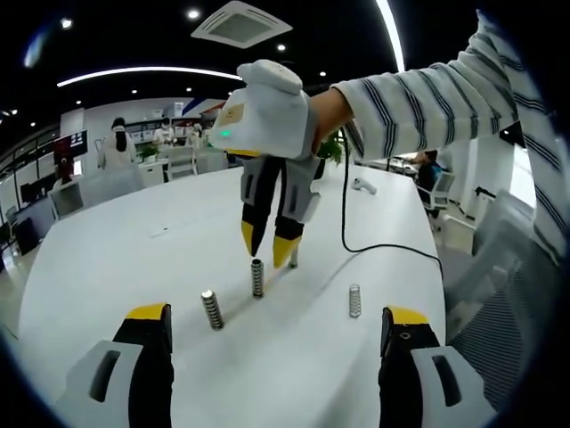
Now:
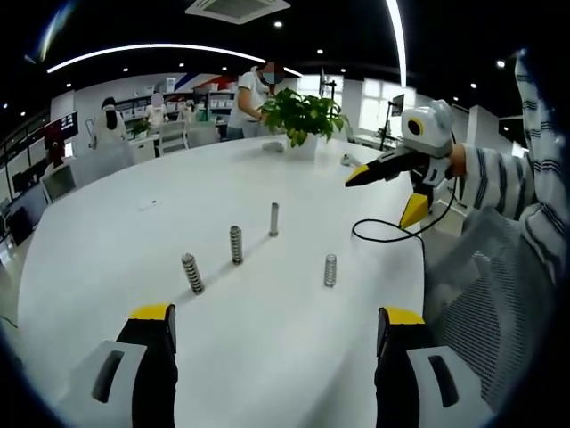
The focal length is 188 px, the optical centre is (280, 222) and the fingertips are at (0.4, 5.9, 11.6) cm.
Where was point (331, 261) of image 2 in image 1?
[355, 291]
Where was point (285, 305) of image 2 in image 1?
[310, 340]
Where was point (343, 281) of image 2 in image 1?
[366, 310]
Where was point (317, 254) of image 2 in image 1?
[340, 285]
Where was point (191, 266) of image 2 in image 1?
[212, 303]
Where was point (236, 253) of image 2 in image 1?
[257, 287]
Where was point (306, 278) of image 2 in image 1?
[330, 311]
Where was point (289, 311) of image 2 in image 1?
[314, 346]
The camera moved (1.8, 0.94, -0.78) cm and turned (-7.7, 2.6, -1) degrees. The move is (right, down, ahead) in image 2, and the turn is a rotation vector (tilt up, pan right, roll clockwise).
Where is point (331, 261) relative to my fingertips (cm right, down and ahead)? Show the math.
Match in image 1: (355, 291)
Lens distortion: too large to triangulate
Depth ≈ 26.1 cm
Right of the camera ≈ 7.5 cm
Down from the camera ≈ 5.7 cm
From the fingertips = (right, down, depth) - fingertips = (7.5, 5.7, 26.1) - (0.4, 5.9, 11.6) = (7.1, -0.2, 14.5) cm
Between the fingers? no
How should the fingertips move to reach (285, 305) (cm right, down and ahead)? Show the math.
Match in image 1: (310, 340)
Lens distortion: too large to triangulate
Depth ≈ 20.6 cm
Right of the camera ≈ 0.6 cm
Down from the camera ≈ 9.8 cm
From the fingertips = (right, down, depth) - fingertips = (0.6, 9.8, 20.6) - (0.4, 5.9, 11.6) = (0.2, 3.9, 9.0) cm
Between the fingers? no
